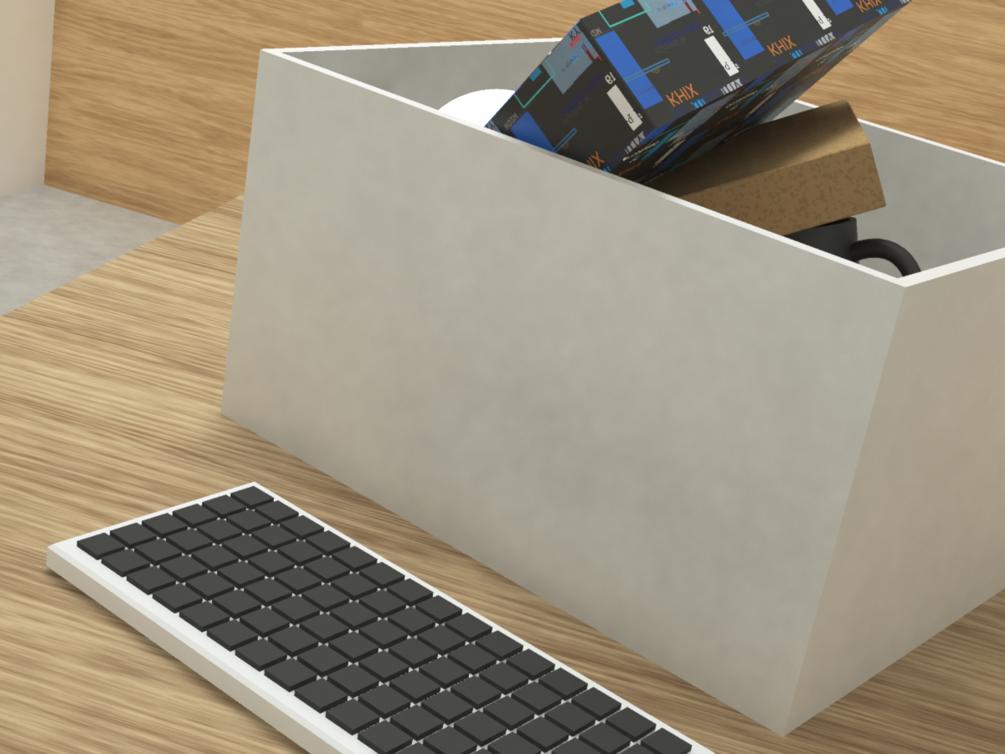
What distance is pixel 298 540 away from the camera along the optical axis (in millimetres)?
793

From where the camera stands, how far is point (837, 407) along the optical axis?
2.238ft

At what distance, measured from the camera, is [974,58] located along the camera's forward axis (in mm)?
3294

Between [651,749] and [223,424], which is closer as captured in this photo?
[651,749]

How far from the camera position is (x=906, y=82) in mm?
3359

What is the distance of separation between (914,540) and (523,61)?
0.434 meters

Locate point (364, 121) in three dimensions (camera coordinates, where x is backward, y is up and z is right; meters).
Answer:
(-0.835, 0.134, -0.072)

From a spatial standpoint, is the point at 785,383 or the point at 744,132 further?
the point at 744,132

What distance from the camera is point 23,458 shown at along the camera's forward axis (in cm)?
86.2

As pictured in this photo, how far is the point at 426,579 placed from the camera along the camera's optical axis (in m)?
0.813

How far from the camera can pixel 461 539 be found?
0.845 m

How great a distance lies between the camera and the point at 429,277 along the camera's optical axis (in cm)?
82.5

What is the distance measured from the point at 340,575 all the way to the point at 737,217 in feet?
0.857

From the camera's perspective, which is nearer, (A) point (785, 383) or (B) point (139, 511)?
(A) point (785, 383)

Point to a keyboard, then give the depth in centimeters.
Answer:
(342, 637), 71.6 centimeters

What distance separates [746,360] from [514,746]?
0.196 m

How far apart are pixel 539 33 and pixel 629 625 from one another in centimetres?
298.7

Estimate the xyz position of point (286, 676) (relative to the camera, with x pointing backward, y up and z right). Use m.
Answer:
(-0.681, -0.128, -0.092)
